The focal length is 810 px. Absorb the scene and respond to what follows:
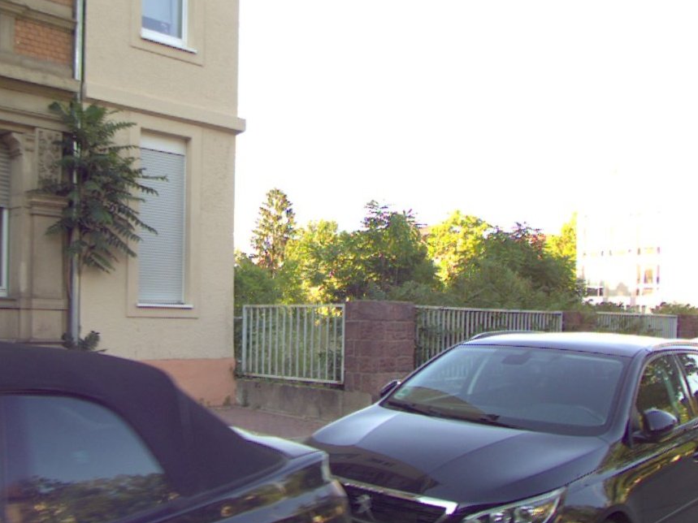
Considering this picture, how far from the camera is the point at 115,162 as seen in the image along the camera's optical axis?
35.6 ft

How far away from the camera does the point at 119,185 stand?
10973 millimetres

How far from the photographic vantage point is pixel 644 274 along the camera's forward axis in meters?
82.9

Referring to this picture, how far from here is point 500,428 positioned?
450cm

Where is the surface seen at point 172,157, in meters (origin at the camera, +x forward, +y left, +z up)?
(11.96, 2.63, 1.52)

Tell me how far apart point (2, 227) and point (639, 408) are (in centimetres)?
788

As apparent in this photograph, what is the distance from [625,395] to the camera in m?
4.88

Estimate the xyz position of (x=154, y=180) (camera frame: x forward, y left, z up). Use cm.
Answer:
(1166, 284, 116)

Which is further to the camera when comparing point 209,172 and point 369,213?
point 369,213

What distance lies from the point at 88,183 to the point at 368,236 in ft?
83.9

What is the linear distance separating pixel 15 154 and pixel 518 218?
28.5 m

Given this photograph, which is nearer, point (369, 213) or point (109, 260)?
point (109, 260)

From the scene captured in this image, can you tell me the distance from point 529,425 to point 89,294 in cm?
745

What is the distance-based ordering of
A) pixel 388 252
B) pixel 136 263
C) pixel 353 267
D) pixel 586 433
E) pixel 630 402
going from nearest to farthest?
pixel 586 433
pixel 630 402
pixel 136 263
pixel 353 267
pixel 388 252

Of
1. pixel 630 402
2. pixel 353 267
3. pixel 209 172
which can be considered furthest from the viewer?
pixel 353 267

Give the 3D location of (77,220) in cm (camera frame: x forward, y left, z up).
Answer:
(1046, 363, 55)

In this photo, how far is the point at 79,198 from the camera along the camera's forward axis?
10321 millimetres

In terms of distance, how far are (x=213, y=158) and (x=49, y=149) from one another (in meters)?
2.82

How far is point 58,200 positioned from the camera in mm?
10241

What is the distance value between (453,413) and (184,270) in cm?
785

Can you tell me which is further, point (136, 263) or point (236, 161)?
point (236, 161)

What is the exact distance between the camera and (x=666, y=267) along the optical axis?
72.9 meters

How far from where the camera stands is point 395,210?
34.9 meters
